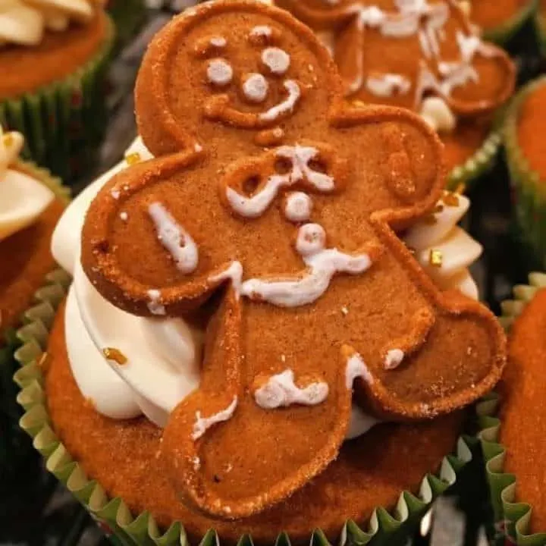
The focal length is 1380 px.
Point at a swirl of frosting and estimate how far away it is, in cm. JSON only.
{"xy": [155, 341], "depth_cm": 19.5}
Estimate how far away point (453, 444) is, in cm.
20.8
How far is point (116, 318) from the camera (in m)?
0.201
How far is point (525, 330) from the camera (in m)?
0.215
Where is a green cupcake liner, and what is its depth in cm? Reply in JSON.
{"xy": [177, 532], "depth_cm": 19.5}
